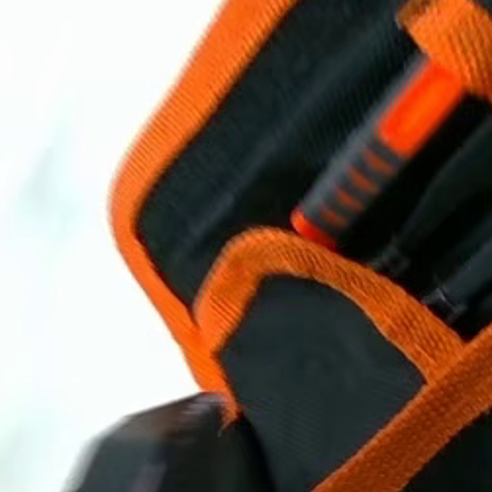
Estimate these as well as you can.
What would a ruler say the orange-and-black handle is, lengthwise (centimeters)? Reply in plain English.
About 3.6 cm, I think.
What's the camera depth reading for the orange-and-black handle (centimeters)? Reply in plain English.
The camera is 11.4 cm from the orange-and-black handle.
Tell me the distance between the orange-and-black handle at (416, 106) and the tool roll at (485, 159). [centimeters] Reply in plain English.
Around 1.3 cm, point to point.
